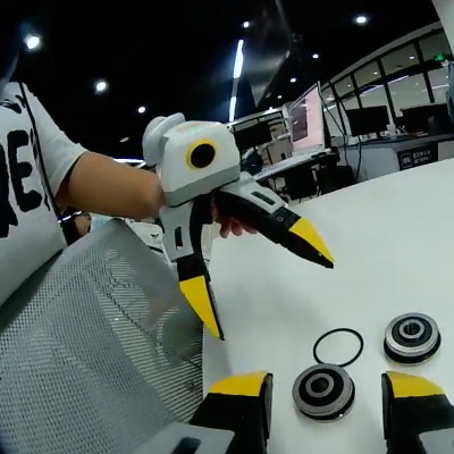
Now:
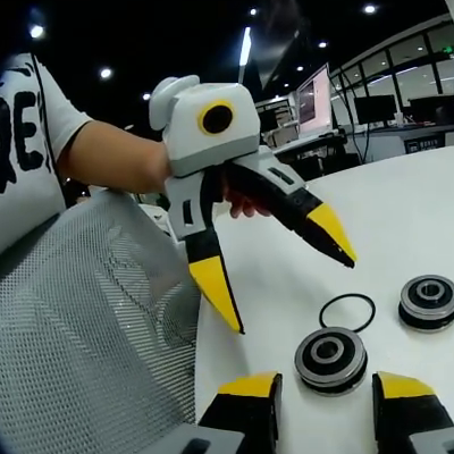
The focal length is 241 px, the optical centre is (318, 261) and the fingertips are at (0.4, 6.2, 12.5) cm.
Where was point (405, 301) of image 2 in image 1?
[389, 339]
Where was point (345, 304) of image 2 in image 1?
[336, 339]
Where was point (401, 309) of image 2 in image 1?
[385, 346]
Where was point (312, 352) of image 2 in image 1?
[307, 386]
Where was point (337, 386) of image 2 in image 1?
[330, 414]
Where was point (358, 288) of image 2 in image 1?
[346, 322]
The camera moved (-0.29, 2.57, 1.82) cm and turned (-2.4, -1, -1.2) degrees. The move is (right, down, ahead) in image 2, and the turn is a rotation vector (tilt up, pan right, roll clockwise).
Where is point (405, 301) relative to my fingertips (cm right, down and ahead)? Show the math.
Same point in image 1: (389, 339)
Lens distortion: too large to triangulate
Depth ≈ 15.1 cm
Right of the camera ≈ 5.8 cm
Down from the camera ≈ 2.7 cm
From the fingertips = (right, down, depth) − fingertips = (5.8, 2.7, 15.1) − (0.4, 6.2, 12.5) = (5.4, -3.5, 2.6) cm
Between the fingers? no
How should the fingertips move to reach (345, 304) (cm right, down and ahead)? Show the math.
Same point in image 1: (336, 339)
Lens distortion: too large to triangulate
Depth ≈ 19.0 cm
Right of the camera = (x − centre x) × depth ÷ focal length = (345 − 318) × 19.0 ÷ 241 = 2.1 cm
Down from the camera = (y − centre y) × depth ÷ focal length = (304 − 261) × 19.0 ÷ 241 = 3.4 cm
From the fingertips = (right, down, depth) − fingertips = (2.1, 3.4, 19.0) − (0.4, 6.2, 12.5) = (1.7, -2.8, 6.5) cm
Between the fingers? no
